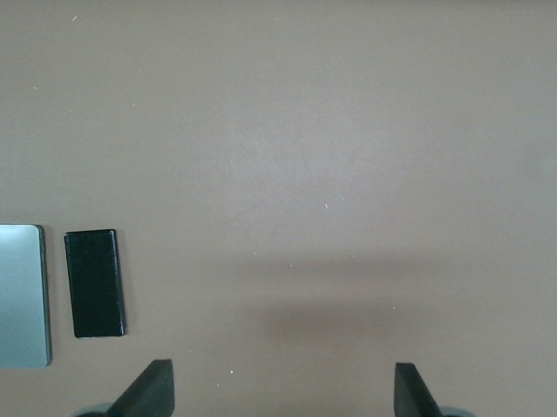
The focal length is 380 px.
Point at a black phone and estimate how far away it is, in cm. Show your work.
Pixel: (95, 283)
Opposite edges: (89, 231), (101, 337)
Span in pixels = sqrt((101 - 89)**2 + (337 - 231)**2) = 107 px
Physical span ~ 15.6 cm
Distance = focal length * physical span / span in pixels = 380 * 15.6 / 107 = 55.4 cm
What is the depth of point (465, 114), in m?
0.529
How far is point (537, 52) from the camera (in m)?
0.523
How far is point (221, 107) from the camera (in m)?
0.526
